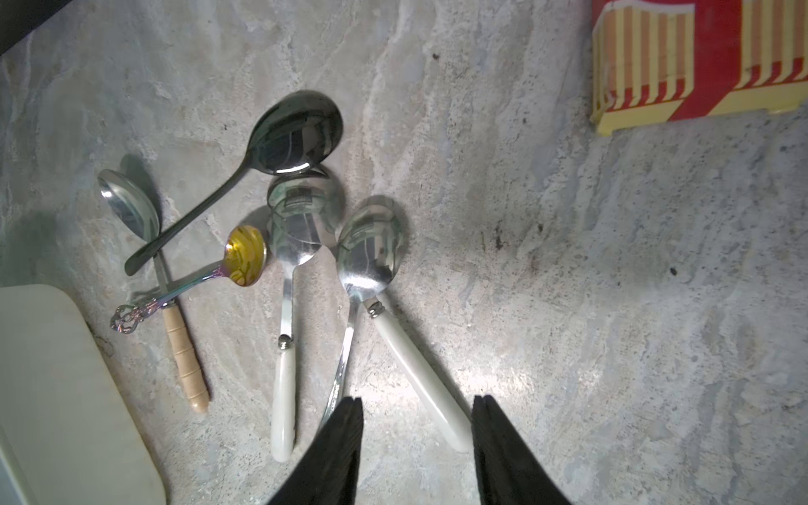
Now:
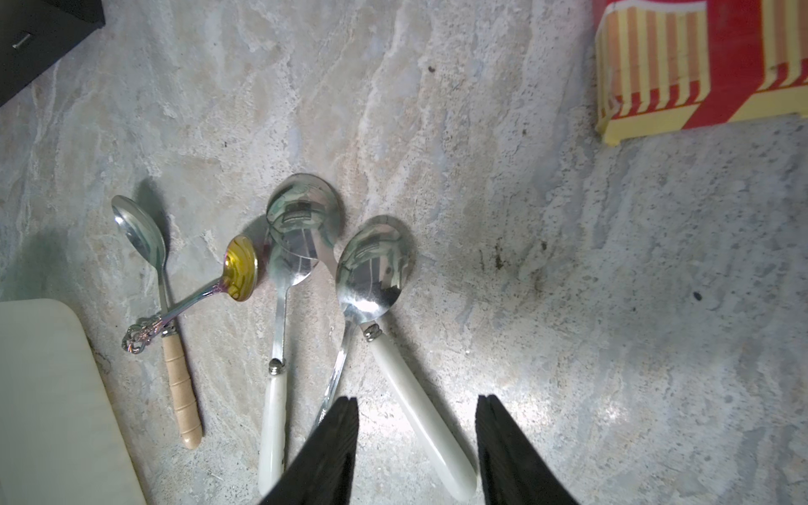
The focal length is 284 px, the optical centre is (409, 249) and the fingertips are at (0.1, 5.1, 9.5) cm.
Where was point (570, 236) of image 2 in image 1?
[564, 219]
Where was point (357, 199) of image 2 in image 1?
[363, 183]
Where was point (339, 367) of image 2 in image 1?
[348, 343]
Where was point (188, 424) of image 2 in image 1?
[194, 390]
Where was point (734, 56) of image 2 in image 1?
[716, 57]
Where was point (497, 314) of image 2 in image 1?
[496, 290]
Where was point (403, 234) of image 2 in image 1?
[398, 215]
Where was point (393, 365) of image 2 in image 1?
[398, 340]
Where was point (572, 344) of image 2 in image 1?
[564, 315]
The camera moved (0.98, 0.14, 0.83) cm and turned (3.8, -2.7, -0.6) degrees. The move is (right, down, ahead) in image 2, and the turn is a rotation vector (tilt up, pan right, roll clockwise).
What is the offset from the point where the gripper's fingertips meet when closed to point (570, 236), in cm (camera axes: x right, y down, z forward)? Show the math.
Match in image 1: (564, 219)
Lens distortion: small
Without the rotation = (564, 219) rotated by (-3.8, 2.7, 0.6) degrees = (581, 239)
Disparity in x = 581 − 570 = 11 px
Pixels from centre = 581 − 409 = 172 px
Depth = (focal length × move right − pixels from centre × move ahead) / disparity = (284 × 0.98 − 172 × 0.83) / 11 = (278.32 − 142.76) / 11 = 135.56 / 11 = 12.3 cm
Right of the camera = (x − centre x) × depth / focal length = (570 − 409) × 12.3 / 284 = 7.0 cm
Down from the camera = (y − centre y) × depth / focal length = (236 − 249) × 12.3 / 284 = -0.6 cm
From the fingertips = (right, down, depth) − fingertips = (7.0, -0.6, 12.3) − (0.1, 5.1, 9.5) = (6.9, -5.7, 2.8) cm
Between the fingers? no
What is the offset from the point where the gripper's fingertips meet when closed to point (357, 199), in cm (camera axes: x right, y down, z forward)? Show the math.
Match in image 1: (363, 183)
Lens distortion: small
Without the rotation = (363, 183) rotated by (-3.8, 2.7, 0.6) degrees = (378, 203)
Disparity in x = 378 − 357 = 21 px
Pixels from centre = 378 − 409 = -31 px
Depth = (focal length × move right − pixels from centre × move ahead) / disparity = (284 × 0.98 − (-31) × 0.83) / 21 = (278.32 − (-25.73)) / 21 = 304.05 / 21 = 14.5 cm
Right of the camera ≈ -2.6 cm
Down from the camera ≈ -2.4 cm
From the fingertips = (right, down, depth) − fingertips = (-2.6, -2.4, 14.5) − (0.1, 5.1, 9.5) = (-2.7, -7.5, 5.0) cm
Between the fingers? no
